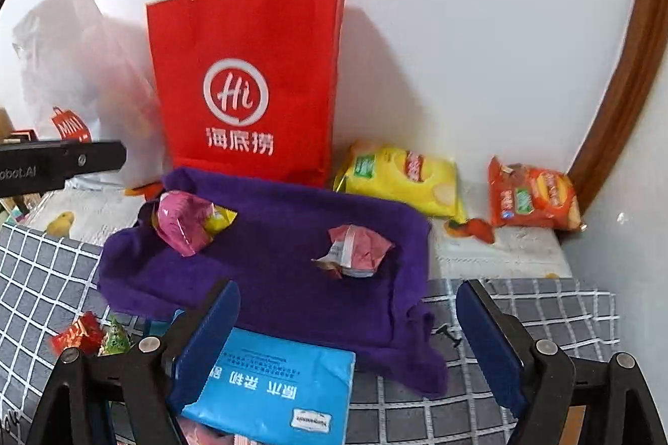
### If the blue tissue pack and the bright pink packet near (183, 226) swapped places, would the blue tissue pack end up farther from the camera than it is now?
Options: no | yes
yes

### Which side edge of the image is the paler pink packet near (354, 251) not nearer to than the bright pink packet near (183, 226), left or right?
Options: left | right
left

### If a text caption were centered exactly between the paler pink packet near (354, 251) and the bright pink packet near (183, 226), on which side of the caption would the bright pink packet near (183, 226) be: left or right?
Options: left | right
left

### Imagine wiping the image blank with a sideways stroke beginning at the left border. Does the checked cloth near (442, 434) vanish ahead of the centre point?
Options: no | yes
no

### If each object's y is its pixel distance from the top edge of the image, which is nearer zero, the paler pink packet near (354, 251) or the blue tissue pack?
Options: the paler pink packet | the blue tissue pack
the paler pink packet

